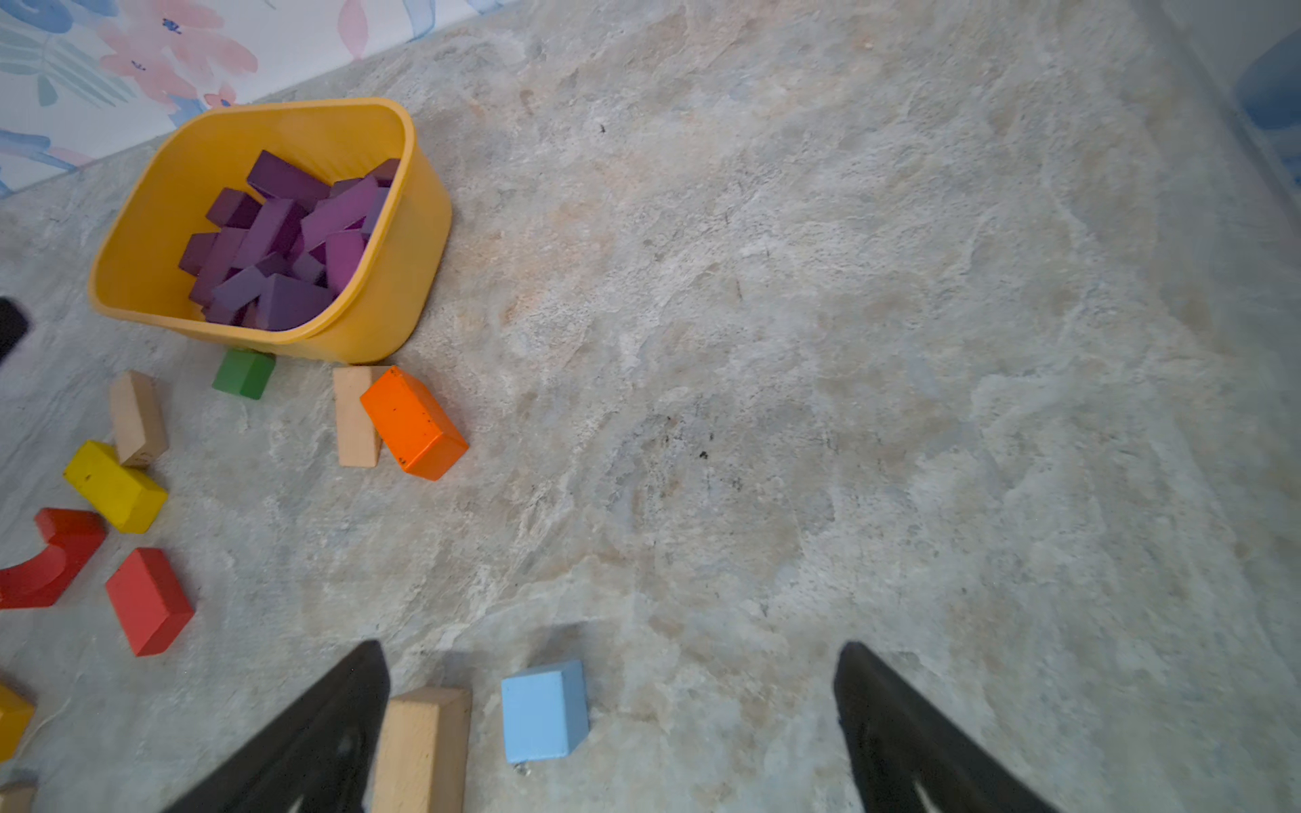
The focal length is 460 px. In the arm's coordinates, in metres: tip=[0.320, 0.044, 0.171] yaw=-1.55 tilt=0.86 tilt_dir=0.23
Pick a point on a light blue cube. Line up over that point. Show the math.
Light blue cube: at (544, 696)
Where the gripper would land: (696, 625)
Gap right in the image ≈ -0.072 m
Gap up in the image ≈ -0.029 m
Image right, in the arm's axes = (cos(yaw), sin(yaw)) = (cos(-1.55), sin(-1.55)) = (0.021, -1.000)
Image up, in the arm's axes = (-sin(yaw), cos(yaw)) = (1.000, 0.021)
Move = gap right × image right + gap up × image up = -0.072 × (0.021, -1.000) + (-0.029) × (1.000, 0.021) = (-0.031, 0.071) m
Goal = tip + move = (0.320, 0.044) + (-0.031, 0.071) = (0.289, 0.115) m
Distance to move = √((-0.031)² + 0.071²) = 0.077 m
Lined up before the move (within 0.02 m)? 0.077 ≥ 0.02, so no
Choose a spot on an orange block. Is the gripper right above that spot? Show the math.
Orange block: at (427, 444)
Where the gripper would land: (696, 625)
Gap right in the image ≈ -0.152 m
Gap up in the image ≈ 0.091 m
Image right, in the arm's axes = (cos(yaw), sin(yaw)) = (cos(-1.55), sin(-1.55)) = (0.021, -1.000)
Image up, in the arm's axes = (-sin(yaw), cos(yaw)) = (1.000, 0.021)
Move = gap right × image right + gap up × image up = -0.152 × (0.021, -1.000) + 0.091 × (1.000, 0.021) = (0.088, 0.154) m
Goal = tip + move = (0.320, 0.044) + (0.088, 0.154) = (0.408, 0.198) m
Distance to move = √(0.088² + 0.154²) = 0.177 m
Lined up (within 0.02 m)? 0.177 ≥ 0.02, so no
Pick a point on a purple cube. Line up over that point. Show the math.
Purple cube: at (291, 303)
Where the gripper would land: (696, 625)
Gap right in the image ≈ -0.267 m
Gap up in the image ≈ 0.190 m
Image right, in the arm's axes = (cos(yaw), sin(yaw)) = (cos(-1.55), sin(-1.55)) = (0.021, -1.000)
Image up, in the arm's axes = (-sin(yaw), cos(yaw)) = (1.000, 0.021)
Move = gap right × image right + gap up × image up = -0.267 × (0.021, -1.000) + 0.190 × (1.000, 0.021) = (0.184, 0.271) m
Goal = tip + move = (0.320, 0.044) + (0.184, 0.271) = (0.504, 0.315) m
Distance to move = √(0.184² + 0.271²) = 0.328 m
Lined up before the move (within 0.02 m)? 0.328 ≥ 0.02, so no
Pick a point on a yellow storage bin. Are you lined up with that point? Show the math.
Yellow storage bin: at (336, 137)
Where the gripper would land: (696, 625)
Gap right in the image ≈ -0.244 m
Gap up in the image ≈ 0.309 m
Image right, in the arm's axes = (cos(yaw), sin(yaw)) = (cos(-1.55), sin(-1.55)) = (0.021, -1.000)
Image up, in the arm's axes = (-sin(yaw), cos(yaw)) = (1.000, 0.021)
Move = gap right × image right + gap up × image up = -0.244 × (0.021, -1.000) + 0.309 × (1.000, 0.021) = (0.304, 0.250) m
Goal = tip + move = (0.320, 0.044) + (0.304, 0.250) = (0.624, 0.294) m
Distance to move = √(0.304² + 0.250²) = 0.394 m
Lined up (within 0.02 m)? 0.394 ≥ 0.02, so no
